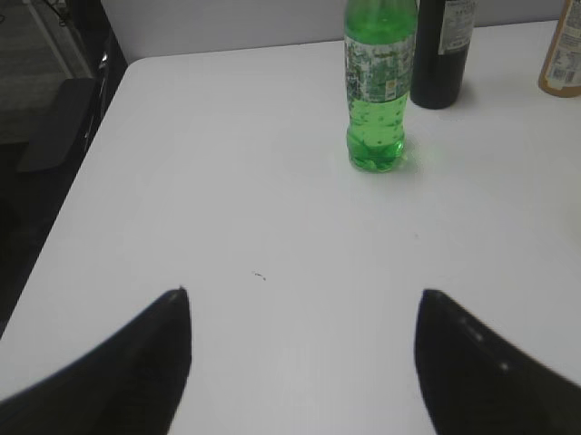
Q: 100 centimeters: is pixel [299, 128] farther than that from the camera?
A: No
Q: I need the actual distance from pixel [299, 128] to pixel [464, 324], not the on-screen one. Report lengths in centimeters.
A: About 46.2 centimeters, straight-line.
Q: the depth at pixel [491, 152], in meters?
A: About 0.479 meters.
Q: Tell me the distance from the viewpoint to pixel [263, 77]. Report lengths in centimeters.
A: The depth is 61.9 centimeters.
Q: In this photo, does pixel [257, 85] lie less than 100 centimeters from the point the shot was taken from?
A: Yes
